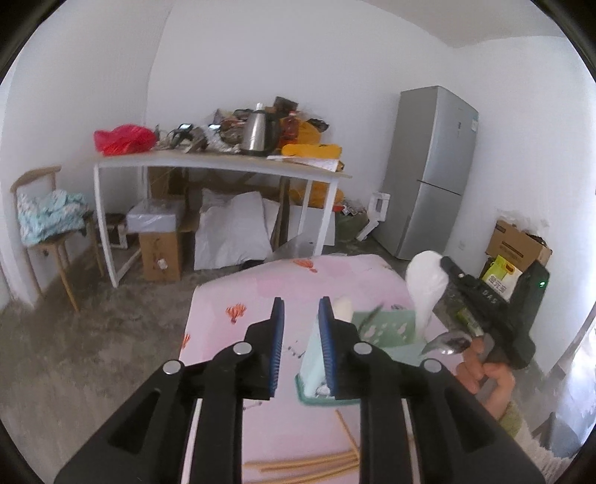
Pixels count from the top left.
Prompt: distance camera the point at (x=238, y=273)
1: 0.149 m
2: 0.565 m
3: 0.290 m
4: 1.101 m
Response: 2: 0.565 m

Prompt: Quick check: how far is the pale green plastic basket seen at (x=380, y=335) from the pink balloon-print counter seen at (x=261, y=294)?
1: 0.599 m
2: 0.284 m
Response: 2: 0.284 m

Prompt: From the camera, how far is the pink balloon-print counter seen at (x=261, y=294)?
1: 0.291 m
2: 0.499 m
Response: 2: 0.499 m

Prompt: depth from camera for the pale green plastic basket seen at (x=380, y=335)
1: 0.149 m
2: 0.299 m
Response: 2: 0.299 m

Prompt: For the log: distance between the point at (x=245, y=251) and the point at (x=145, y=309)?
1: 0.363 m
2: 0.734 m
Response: 2: 0.734 m

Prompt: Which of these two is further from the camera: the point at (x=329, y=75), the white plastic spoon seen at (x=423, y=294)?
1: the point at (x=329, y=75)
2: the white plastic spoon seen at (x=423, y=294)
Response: 1: the point at (x=329, y=75)

